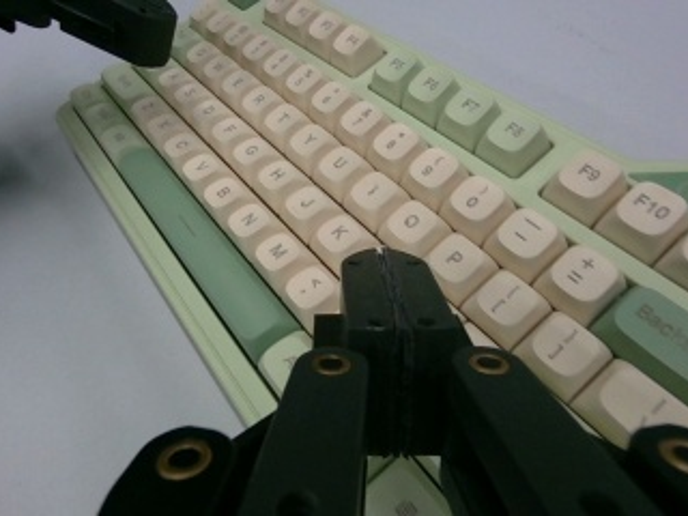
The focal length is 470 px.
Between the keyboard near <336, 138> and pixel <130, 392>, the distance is 122 mm.
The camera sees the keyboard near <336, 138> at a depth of 183 mm.
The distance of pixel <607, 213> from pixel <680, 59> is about 131 mm.
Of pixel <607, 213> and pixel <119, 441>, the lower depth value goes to pixel <607, 213>.
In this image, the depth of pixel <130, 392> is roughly 168 mm.
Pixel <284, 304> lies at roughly 148 mm from the camera.
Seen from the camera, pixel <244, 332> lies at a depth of 143 mm.
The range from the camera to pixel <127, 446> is 157 mm.
